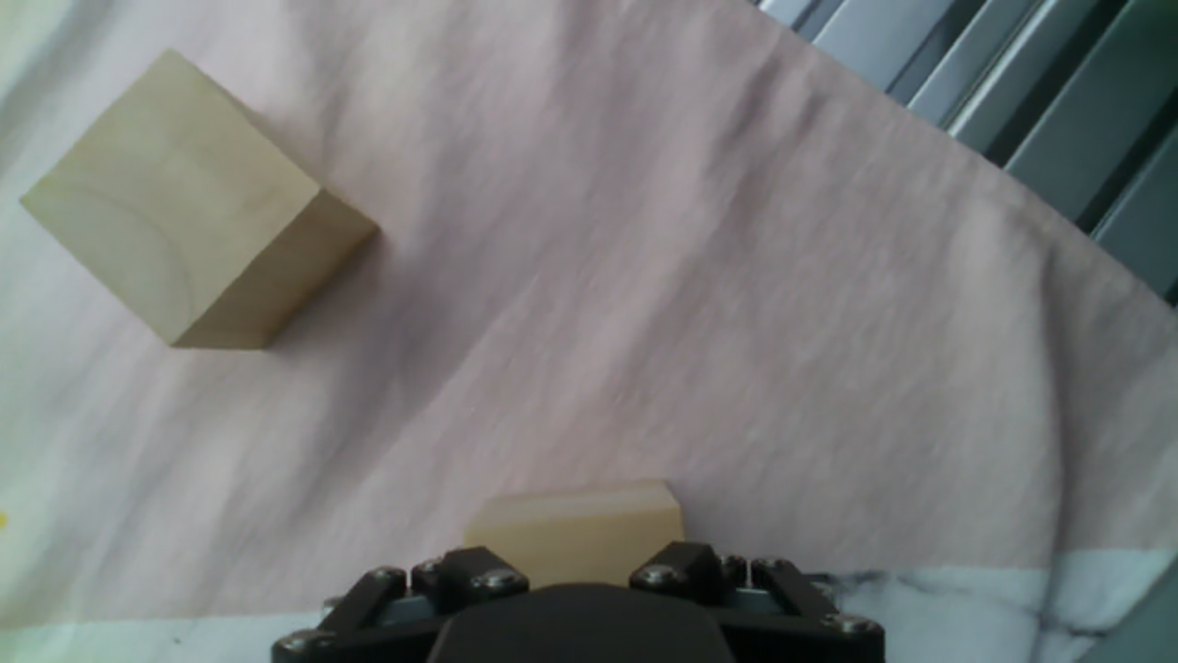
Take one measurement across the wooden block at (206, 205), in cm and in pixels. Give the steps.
Actual size ≈ 5.8 cm
Edge pixels: (120, 297), (268, 141)
Apparent size = √((268 - 120)² + (297 - 141)²) = 215 px
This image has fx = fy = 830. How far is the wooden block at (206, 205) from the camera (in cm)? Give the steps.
Depth = focal length · actual size / apparent size = 830 · 5.8 / 215 = 22.4 cm
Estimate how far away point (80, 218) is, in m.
0.23
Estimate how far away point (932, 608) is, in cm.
28.2
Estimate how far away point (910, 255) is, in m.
0.29
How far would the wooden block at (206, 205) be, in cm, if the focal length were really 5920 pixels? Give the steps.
Depth = focal length · actual size / apparent size = 5920 · 5.8 / 215 = 159.7 cm
